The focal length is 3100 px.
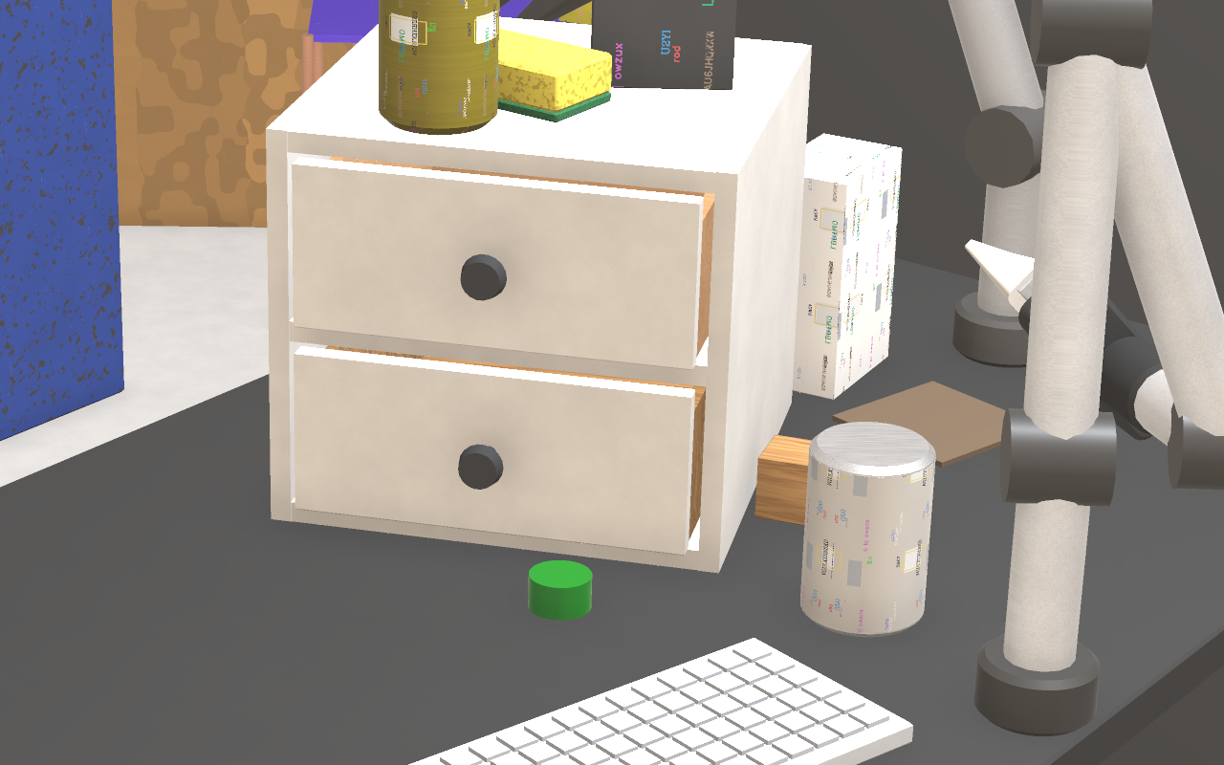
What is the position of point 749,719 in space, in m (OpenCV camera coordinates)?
(0.075, 0.184, 1.694)

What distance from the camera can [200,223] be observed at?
5.042 m

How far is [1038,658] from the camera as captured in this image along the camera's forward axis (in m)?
1.715

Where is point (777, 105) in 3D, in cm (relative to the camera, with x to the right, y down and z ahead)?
(10.4, -17.3, 193.4)

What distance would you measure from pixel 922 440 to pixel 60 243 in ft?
8.447

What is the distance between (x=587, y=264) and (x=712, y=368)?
0.324 ft

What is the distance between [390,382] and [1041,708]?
0.450 m

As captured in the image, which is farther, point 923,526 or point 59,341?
point 59,341

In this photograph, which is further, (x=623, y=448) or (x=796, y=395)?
(x=796, y=395)

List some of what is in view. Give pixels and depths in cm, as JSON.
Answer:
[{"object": "box", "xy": [845, 262], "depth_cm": 212.9}, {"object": "cylinder", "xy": [559, 590], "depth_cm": 182.8}]

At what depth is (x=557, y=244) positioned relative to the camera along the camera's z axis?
1832 mm

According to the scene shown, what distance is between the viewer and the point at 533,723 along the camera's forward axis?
5.520 ft

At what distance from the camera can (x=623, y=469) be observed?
6.156 feet

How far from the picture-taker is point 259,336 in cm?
460.6

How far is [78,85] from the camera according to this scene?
4165mm

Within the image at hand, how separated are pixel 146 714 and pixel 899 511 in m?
0.445

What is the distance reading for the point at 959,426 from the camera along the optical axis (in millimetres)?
2116

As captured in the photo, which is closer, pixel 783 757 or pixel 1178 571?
pixel 783 757
